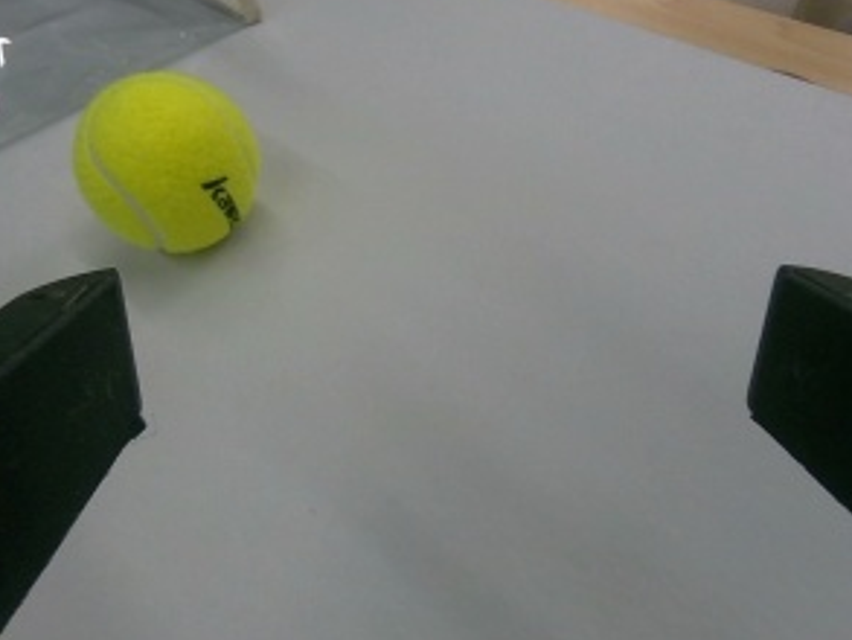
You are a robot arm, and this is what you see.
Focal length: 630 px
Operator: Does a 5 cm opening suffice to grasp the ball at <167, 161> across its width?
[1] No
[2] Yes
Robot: [1]
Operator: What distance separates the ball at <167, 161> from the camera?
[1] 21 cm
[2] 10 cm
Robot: [1]
